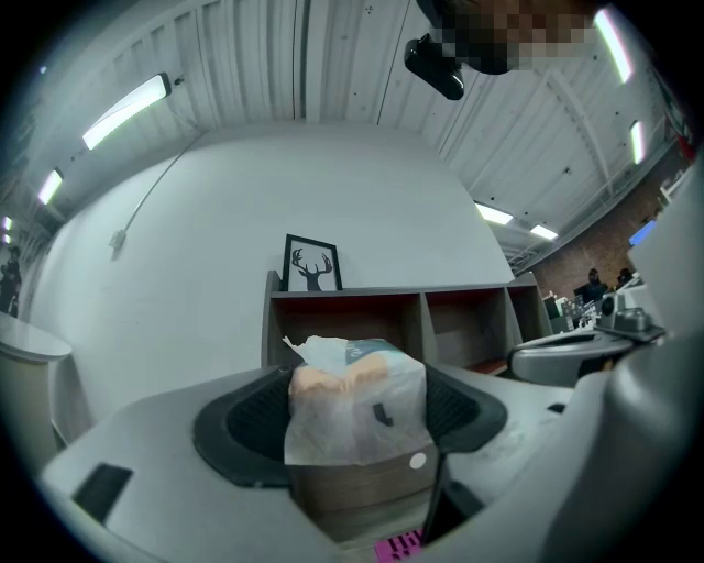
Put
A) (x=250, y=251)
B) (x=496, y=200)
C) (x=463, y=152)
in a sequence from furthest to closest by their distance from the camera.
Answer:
(x=496, y=200) → (x=463, y=152) → (x=250, y=251)

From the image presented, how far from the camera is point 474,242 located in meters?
0.649

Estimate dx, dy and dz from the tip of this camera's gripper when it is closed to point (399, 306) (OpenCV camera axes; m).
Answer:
(0.110, 0.010, 0.296)

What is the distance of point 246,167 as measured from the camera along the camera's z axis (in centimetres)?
65.9

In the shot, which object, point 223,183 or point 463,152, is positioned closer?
point 223,183

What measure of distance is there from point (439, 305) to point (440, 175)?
0.895m

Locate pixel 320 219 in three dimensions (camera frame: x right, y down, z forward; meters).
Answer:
(-0.115, -0.220, 0.562)

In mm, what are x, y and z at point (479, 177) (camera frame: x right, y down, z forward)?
(1569, -1296, 1572)

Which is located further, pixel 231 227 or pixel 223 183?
pixel 223 183

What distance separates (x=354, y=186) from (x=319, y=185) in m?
0.153

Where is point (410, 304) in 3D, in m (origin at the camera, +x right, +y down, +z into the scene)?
(0.134, 0.053, 0.371)

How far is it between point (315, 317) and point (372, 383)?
0.359m

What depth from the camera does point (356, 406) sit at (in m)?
0.068

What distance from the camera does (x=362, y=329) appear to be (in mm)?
416

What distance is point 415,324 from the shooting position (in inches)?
13.94

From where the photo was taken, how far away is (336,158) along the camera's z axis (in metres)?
0.759

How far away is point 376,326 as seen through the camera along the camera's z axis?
0.425 metres

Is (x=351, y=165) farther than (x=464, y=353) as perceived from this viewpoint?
Yes

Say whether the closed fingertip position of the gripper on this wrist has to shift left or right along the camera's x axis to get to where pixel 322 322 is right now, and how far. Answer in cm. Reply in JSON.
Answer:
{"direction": "left", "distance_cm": 8.4}

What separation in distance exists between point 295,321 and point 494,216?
8.209 ft

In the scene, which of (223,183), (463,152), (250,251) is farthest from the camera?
(463,152)

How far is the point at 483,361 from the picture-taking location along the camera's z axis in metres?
0.418

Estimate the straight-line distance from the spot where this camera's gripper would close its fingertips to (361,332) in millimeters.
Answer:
312

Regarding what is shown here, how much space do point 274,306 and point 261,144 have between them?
43.34 inches

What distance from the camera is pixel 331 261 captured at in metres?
0.466

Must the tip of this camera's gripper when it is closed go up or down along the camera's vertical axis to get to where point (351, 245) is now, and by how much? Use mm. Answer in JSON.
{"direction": "up", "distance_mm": 169}

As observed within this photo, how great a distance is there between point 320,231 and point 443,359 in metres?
0.548
